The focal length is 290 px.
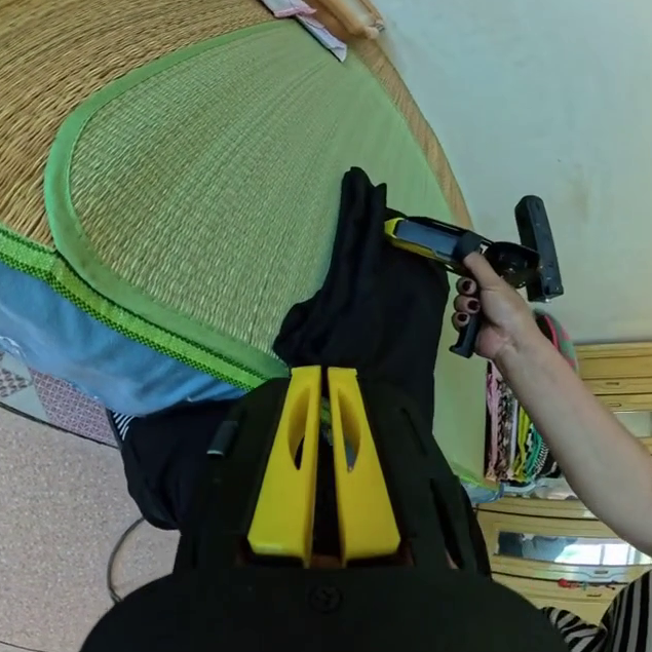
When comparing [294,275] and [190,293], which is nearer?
[190,293]

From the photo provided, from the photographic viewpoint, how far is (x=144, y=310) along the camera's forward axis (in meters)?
0.21

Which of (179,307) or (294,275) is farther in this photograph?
(294,275)

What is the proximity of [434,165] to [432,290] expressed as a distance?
0.78 metres

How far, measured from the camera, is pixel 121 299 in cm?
19.6

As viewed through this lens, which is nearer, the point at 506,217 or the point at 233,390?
the point at 233,390

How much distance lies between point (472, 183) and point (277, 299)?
5.339 feet

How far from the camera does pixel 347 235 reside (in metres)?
0.43

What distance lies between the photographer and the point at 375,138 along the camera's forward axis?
26.96 inches

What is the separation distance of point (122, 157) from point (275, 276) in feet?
0.67

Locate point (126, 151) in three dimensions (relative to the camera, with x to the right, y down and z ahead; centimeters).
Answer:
(-17.5, -16.6, 20.2)

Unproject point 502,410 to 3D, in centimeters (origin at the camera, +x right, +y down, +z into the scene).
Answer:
(93.7, 40.9, 131.2)

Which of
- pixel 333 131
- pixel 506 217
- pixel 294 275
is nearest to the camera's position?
pixel 294 275

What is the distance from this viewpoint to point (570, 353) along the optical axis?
70.98 inches

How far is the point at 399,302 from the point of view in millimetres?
559

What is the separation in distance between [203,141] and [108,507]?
3.488 ft

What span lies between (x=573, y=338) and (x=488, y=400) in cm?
174.4

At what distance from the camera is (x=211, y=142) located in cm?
28.6

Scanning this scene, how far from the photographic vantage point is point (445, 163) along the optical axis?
130.6 cm

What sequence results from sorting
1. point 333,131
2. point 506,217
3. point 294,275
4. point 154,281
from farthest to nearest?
point 506,217 → point 333,131 → point 294,275 → point 154,281

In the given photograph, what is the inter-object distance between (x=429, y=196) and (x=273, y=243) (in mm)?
836

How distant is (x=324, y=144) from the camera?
48.7 cm

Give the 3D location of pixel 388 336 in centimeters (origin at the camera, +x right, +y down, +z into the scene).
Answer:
(11.0, 1.6, 50.5)
